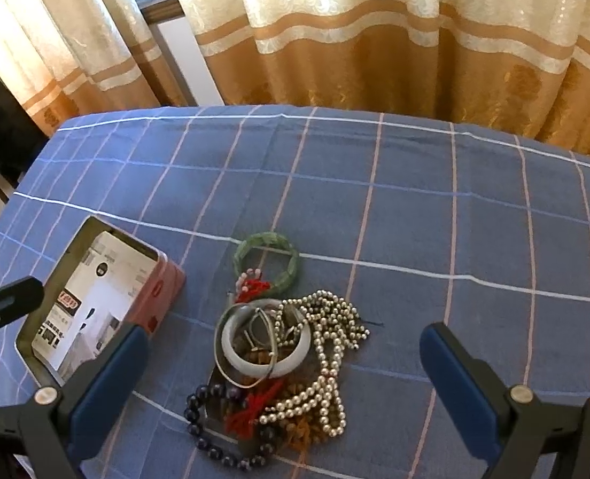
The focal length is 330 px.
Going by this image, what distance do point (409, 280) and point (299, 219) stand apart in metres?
0.126

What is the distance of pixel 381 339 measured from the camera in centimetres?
26.0

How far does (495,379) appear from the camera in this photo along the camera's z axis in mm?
71

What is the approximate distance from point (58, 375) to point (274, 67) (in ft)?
2.279

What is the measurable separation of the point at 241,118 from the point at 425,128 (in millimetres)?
242

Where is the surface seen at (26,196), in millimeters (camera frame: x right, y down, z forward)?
(-537, -84, 491)

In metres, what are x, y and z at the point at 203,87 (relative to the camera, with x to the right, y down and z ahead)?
(-0.288, -0.483, 0.934)

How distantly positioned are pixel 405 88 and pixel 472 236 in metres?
0.552

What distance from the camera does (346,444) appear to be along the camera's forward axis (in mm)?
222

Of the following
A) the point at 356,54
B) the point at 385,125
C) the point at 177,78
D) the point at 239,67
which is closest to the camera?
the point at 385,125

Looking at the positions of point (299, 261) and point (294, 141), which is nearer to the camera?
point (299, 261)

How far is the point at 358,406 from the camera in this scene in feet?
0.774

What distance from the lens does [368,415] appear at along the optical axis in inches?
9.08

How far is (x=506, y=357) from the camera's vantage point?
225mm

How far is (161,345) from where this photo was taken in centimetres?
29.5

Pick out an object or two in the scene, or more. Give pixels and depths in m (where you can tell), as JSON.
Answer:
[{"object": "green bangle", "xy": [266, 261]}, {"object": "pearl necklace", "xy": [331, 355]}, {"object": "white bangle", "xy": [265, 344]}, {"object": "blue checked tablecloth", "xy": [477, 241], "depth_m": 0.281}]

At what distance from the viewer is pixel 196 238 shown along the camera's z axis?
1.151 ft

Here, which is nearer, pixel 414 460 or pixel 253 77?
pixel 414 460
